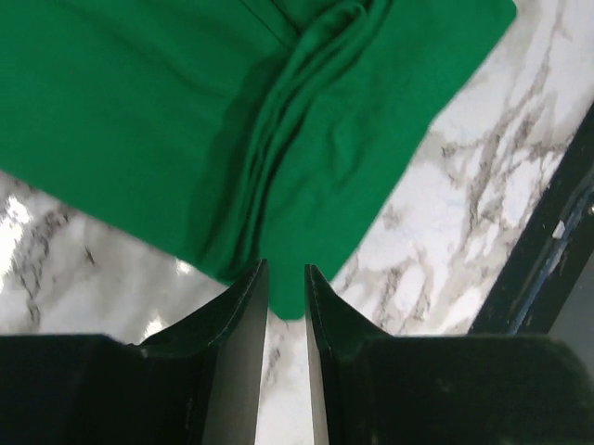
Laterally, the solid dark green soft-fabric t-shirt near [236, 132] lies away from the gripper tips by 2 centimetres to the left.
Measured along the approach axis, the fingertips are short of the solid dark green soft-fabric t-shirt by 5 centimetres.
